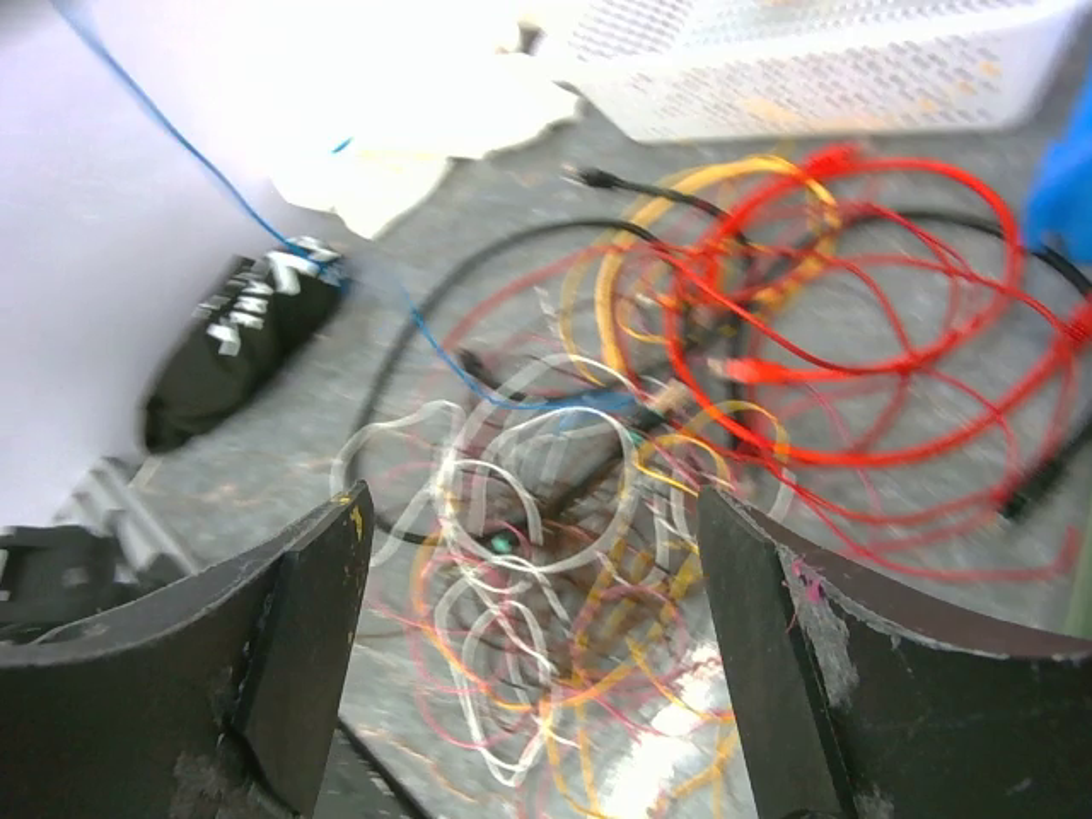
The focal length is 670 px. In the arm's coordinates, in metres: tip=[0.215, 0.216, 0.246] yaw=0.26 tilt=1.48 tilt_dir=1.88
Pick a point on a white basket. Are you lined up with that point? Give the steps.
White basket: at (676, 69)
Going straight down, the gripper lands at: (763, 692)
Gap right in the image ≈ 0.037 m, after correcting for the viewing angle (in raw pixels, the point is left of the landing spot)
Gap up in the image ≈ 0.346 m
Image right, in the arm's axes = (cos(yaw), sin(yaw)) = (cos(0.26), sin(0.26)) = (0.966, 0.257)
Image up, in the arm's axes = (-sin(yaw), cos(yaw)) = (-0.257, 0.966)
Move = gap right × image right + gap up × image up = 0.037 × (0.966, 0.257) + 0.346 × (-0.257, 0.966) = (-0.053, 0.344) m
Goal = tip + move = (0.215, 0.216) + (-0.053, 0.344) = (0.162, 0.560) m
Distance to move = √((-0.053)² + 0.344²) = 0.348 m
Lined up (within 0.02 m)? 0.348 ≥ 0.02, so no
